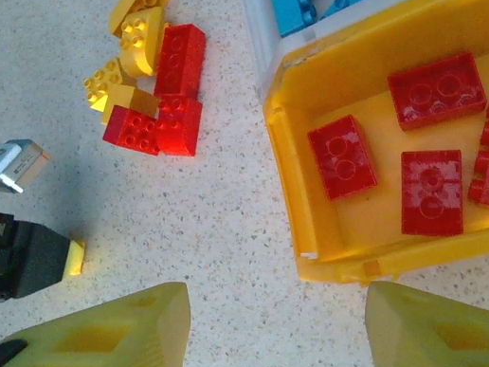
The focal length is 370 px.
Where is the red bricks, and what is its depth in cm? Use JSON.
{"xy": [431, 192], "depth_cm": 20.8}
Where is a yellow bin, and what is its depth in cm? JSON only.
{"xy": [441, 254], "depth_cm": 15.5}
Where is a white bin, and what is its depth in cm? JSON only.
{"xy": [252, 8], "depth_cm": 26.6}
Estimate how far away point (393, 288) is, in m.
0.08
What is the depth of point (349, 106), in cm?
26.0
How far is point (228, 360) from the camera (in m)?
0.28
